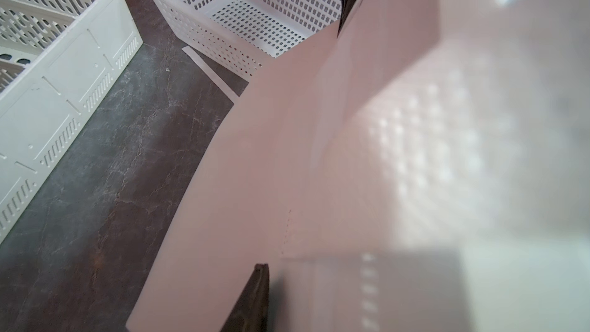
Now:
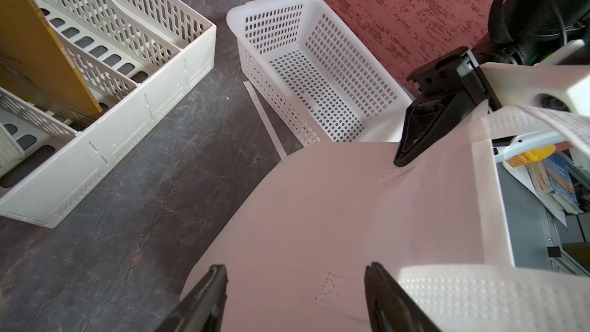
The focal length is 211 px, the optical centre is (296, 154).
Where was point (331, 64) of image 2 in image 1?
[277, 0]
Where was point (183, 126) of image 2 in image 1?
[121, 112]
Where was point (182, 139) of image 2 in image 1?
[123, 126]
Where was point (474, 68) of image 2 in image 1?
moved
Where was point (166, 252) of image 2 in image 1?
[132, 245]
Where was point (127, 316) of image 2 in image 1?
[101, 323]
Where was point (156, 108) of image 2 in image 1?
[77, 97]
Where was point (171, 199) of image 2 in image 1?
[125, 190]
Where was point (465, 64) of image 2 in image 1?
out of view
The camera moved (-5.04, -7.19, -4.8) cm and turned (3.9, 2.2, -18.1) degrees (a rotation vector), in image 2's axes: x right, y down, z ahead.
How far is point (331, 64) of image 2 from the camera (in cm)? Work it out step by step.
Same point in image 1: (277, 0)
Lens distortion: small, but non-square pixels can throw off triangulation
Estimated depth ≈ 52.3 cm
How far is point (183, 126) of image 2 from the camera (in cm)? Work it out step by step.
Same point in image 1: (121, 112)
Lens distortion: small
Without the rotation = (121, 112) rotated by (-3.9, -2.2, 18.1) degrees = (131, 72)
Parallax in y = 72 − 126 = -54 px
Pixels from centre = 72 − 154 = -82 px
Depth = (focal length × move down − pixels from centre × move ahead) / parallax = (211 × (-7.19) − (-82) × (-4.8)) / (-54) = (-1517.09 − 393.6) / (-54) = -1910.69 / (-54) = 35.4 cm
